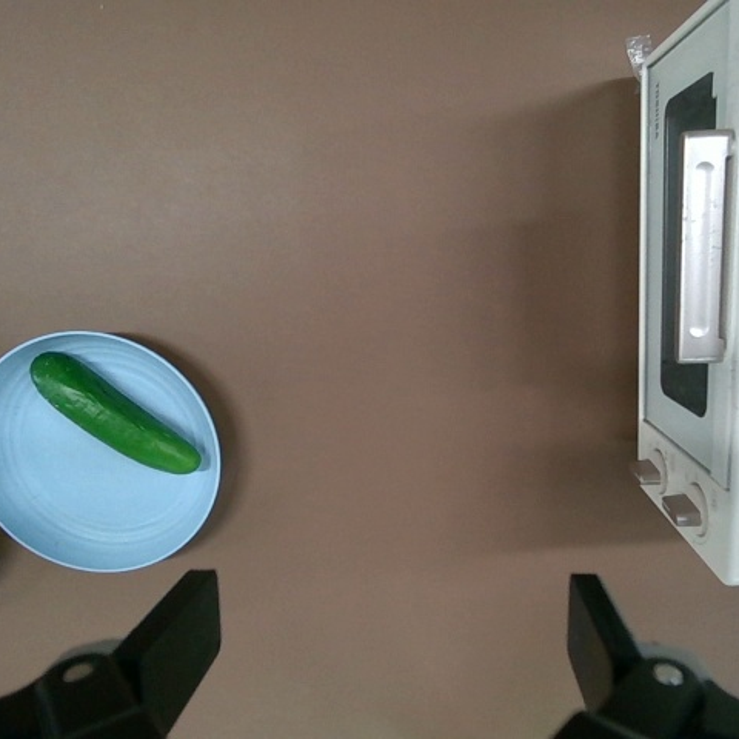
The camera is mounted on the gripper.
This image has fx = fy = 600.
How far left or right should I steer the arm to line up with the silver handle at pixel x=701, y=342? In millimeters, please. Answer in JSON. Positive means left.
Answer: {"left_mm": -162}
The silver handle at pixel x=701, y=342 relative to the end effector axis, up/down, as seen from the wrist camera? In millimeters, please. Answer in JSON. Positive means down.
Answer: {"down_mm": -44}
Suppose you drive the end effector forward by 440 mm. Would you still come up short of the silver handle at pixel x=701, y=342? Answer in JSON.
Answer: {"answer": false}
